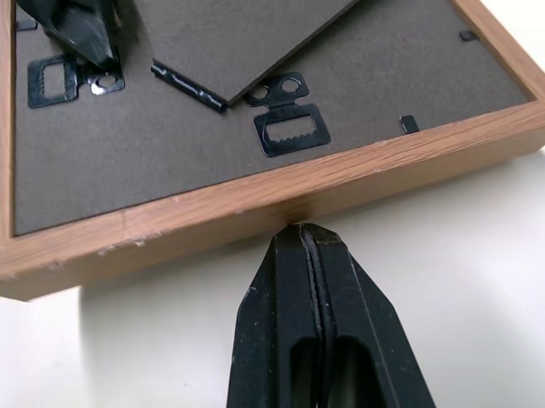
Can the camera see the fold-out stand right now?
Yes.
